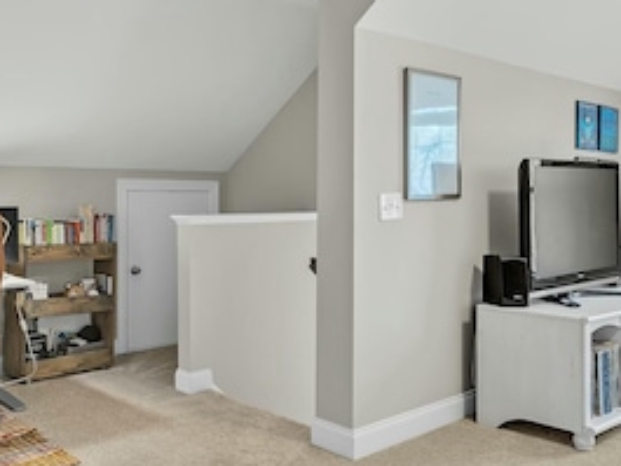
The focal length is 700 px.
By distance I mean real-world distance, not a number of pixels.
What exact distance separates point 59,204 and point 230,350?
155cm

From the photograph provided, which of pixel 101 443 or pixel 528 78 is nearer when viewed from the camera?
pixel 101 443

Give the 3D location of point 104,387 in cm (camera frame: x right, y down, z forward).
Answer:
(-126, 94, 414)

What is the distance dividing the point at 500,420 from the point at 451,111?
1.56 m

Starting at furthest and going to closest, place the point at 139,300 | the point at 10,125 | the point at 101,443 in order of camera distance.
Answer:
1. the point at 139,300
2. the point at 10,125
3. the point at 101,443

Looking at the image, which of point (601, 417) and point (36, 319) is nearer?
point (601, 417)

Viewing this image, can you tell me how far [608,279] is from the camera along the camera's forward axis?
15.1ft

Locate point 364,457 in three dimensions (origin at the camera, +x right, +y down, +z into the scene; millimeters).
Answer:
(210, 988, 3244)

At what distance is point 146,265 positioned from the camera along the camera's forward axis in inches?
201

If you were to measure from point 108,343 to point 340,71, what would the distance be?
8.29ft

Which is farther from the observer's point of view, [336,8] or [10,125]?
[10,125]

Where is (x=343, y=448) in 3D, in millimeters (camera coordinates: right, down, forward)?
(119, 951, 3237)

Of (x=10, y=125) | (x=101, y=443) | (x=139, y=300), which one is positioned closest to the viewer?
(x=101, y=443)

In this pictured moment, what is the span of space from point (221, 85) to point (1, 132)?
151cm

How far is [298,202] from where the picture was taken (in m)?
5.34

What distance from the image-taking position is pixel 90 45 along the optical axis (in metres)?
3.77

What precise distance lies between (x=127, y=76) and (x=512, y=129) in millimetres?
2259

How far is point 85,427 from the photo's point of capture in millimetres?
3422

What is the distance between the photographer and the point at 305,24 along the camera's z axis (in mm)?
4661

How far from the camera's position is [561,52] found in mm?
4408

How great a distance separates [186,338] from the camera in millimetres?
4125

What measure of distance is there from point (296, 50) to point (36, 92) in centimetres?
186

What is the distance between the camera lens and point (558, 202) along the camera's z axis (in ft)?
13.7
